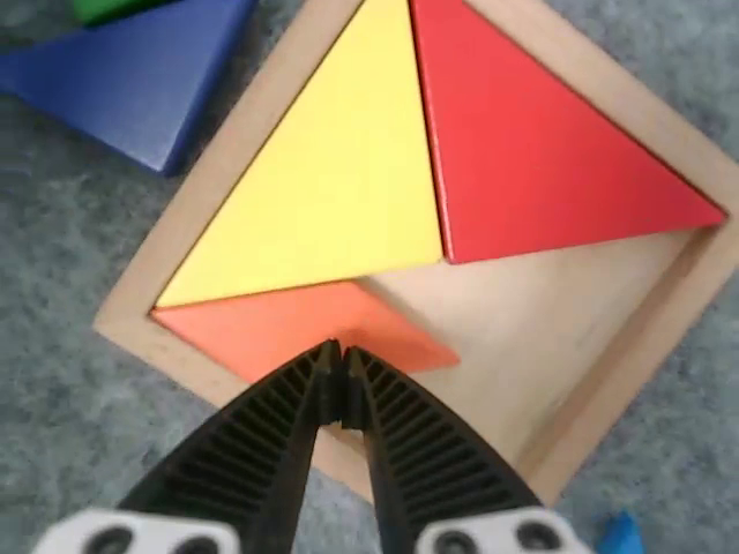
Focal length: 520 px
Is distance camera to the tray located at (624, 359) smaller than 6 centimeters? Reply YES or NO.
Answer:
NO
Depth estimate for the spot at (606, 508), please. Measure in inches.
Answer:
5.9 inches
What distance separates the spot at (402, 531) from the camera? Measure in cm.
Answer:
7.7 centimeters
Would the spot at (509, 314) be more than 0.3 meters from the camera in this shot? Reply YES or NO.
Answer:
NO
